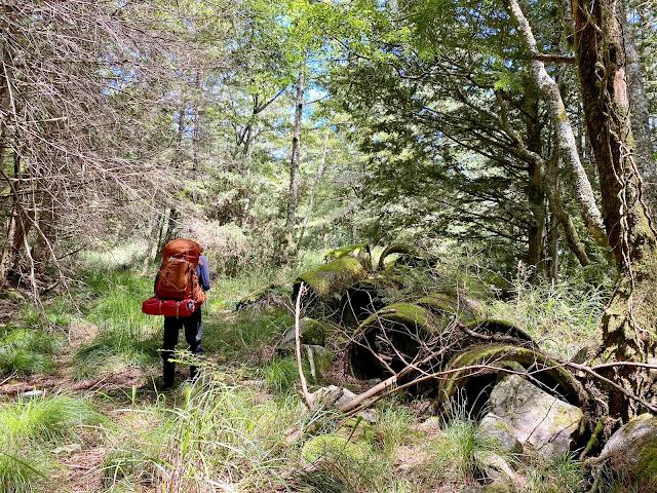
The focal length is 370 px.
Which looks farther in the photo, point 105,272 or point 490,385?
point 105,272

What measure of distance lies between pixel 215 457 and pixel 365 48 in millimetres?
7686

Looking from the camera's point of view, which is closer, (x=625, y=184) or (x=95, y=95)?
(x=625, y=184)

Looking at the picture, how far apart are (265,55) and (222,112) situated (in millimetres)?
4640

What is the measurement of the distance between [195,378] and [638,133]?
5.64 meters

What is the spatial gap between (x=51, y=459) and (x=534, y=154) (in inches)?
297

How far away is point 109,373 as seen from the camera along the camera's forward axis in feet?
15.2

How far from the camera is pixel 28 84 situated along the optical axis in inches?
128

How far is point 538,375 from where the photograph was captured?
3.54m

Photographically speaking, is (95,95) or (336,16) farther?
(336,16)

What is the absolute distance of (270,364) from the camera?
16.1 feet

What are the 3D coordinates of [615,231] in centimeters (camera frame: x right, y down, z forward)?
(225, -12, 289)

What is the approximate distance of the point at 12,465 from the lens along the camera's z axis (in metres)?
2.21

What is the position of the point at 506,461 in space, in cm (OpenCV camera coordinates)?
(135, 163, 279)

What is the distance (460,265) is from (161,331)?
16.6 feet

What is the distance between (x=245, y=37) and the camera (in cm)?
855

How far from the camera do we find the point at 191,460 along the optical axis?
7.05 feet

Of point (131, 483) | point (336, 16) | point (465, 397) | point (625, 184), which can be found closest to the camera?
point (131, 483)

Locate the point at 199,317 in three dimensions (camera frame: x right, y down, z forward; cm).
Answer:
(-159, 88, 457)

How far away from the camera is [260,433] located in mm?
2729

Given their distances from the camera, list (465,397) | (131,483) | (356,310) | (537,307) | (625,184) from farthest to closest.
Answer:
(356,310) > (537,307) > (465,397) > (625,184) > (131,483)

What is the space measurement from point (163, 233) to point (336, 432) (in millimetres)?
12315

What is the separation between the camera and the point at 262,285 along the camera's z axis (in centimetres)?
973
